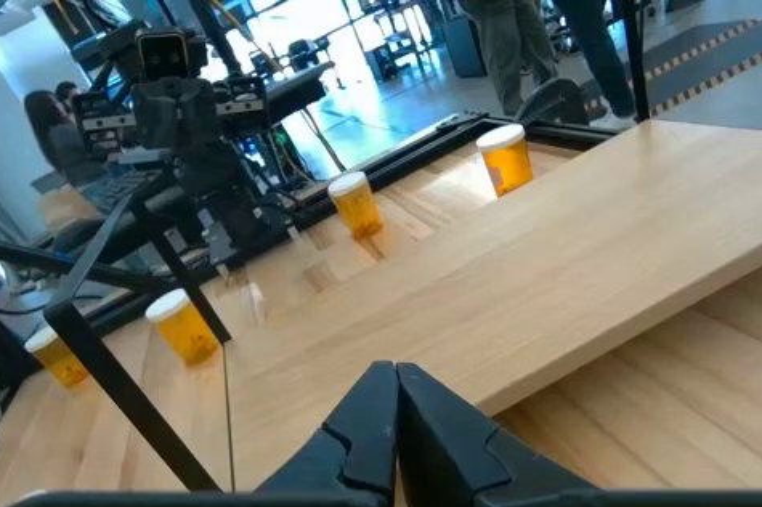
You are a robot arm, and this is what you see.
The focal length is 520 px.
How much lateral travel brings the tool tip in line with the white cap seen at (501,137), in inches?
Close to 5.3 in to the right.
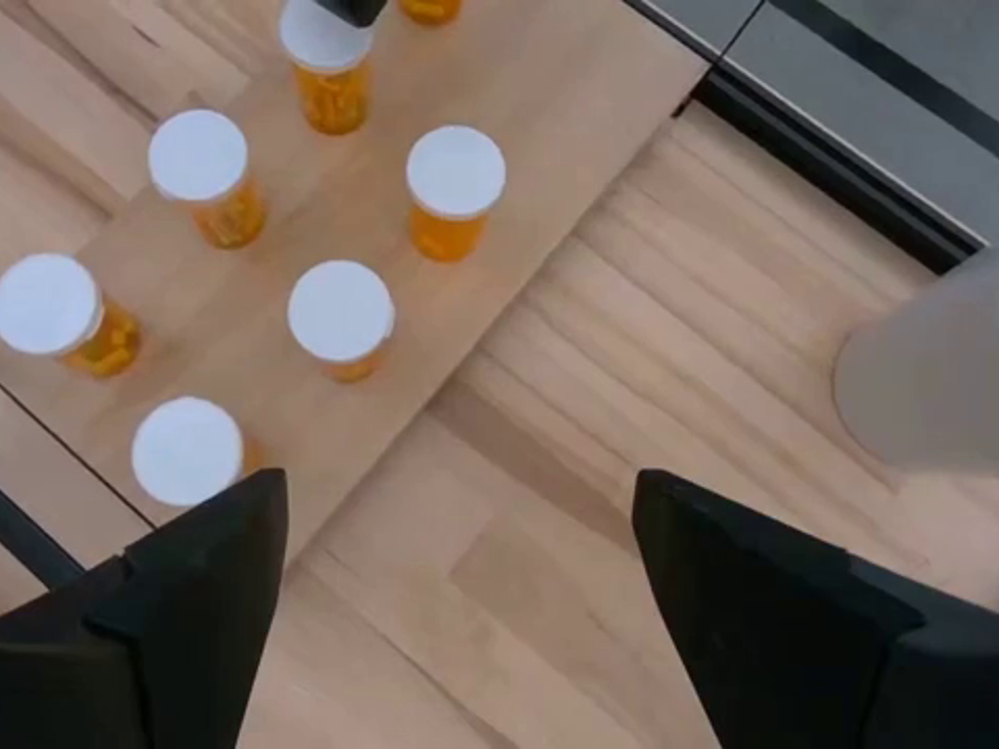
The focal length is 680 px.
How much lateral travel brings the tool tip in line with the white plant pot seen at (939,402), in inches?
Close to 9.6 in to the right.
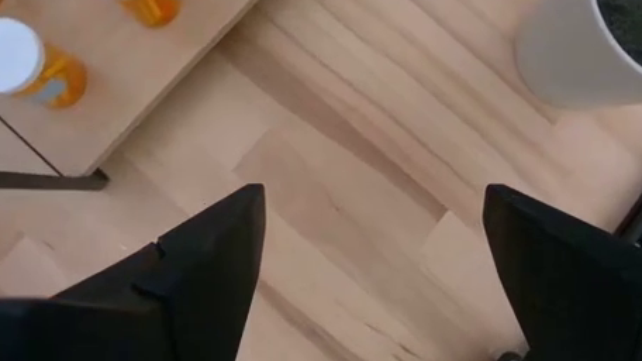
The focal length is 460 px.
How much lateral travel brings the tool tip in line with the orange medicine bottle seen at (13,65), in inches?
Close to 7.7 in to the left.
